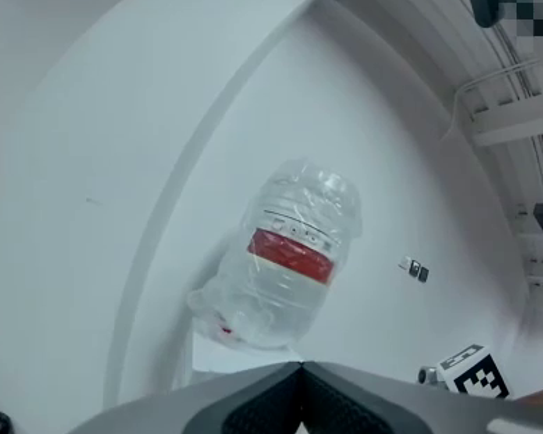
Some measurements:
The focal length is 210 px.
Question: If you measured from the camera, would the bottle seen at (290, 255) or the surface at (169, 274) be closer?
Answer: bottle seen at (290, 255)

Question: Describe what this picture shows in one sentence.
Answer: A clear, plastic-wrapped container with a red band sits above a dark gripper in a white-walled room, with a black-and-white patterned cube at the lower right.

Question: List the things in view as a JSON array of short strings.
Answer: ["clear plastic-wrapped container with a red band", "gripper", "cube with black-and-white markers", "white walls", "wall plate", "ceiling beams and pipes"]

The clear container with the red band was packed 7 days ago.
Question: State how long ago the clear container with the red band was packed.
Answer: 7 days ago

